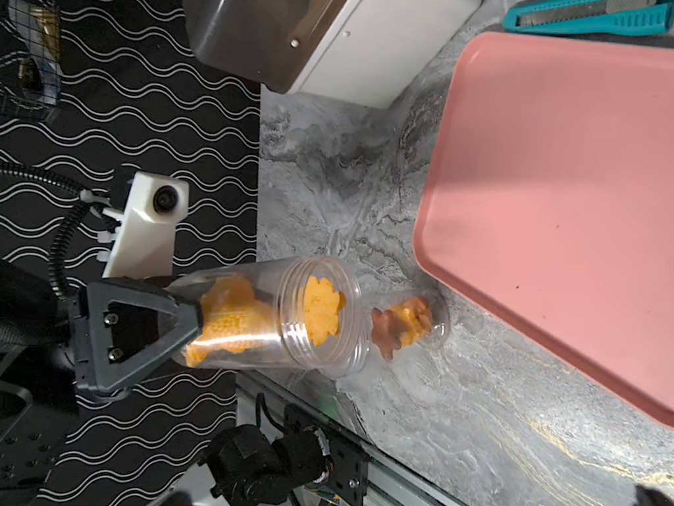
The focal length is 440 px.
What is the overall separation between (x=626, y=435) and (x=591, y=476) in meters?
0.046

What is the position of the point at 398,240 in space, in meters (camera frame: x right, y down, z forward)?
(0.074, -0.014, 0.508)

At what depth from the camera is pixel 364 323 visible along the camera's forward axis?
0.288 metres

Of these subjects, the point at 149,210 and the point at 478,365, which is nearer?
the point at 149,210

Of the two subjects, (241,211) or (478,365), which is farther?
(241,211)

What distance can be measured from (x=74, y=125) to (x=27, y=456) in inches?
19.55

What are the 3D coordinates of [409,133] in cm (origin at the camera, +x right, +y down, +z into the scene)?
(8.4, -12.5, 49.3)

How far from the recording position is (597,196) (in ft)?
1.016

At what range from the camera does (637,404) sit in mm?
277

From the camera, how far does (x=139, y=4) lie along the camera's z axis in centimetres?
76.7

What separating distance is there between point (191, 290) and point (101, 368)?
7.1 centimetres

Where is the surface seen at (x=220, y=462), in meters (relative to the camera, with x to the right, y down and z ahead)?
(-0.133, 0.233, 0.553)

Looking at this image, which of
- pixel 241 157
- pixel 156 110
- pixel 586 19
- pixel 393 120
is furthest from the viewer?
pixel 241 157

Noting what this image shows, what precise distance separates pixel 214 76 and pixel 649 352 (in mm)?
782

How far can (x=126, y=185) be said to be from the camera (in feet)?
1.173

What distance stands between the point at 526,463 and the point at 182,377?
25.15 inches

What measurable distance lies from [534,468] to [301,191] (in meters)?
0.478

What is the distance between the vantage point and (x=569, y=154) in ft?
1.080

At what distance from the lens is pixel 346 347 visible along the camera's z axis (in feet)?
0.905

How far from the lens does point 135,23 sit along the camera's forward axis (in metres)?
0.764

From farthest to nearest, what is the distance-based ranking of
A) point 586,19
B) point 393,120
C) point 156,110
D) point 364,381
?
point 156,110, point 364,381, point 393,120, point 586,19

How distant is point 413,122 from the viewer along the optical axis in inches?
19.23

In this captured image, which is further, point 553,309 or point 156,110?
point 156,110
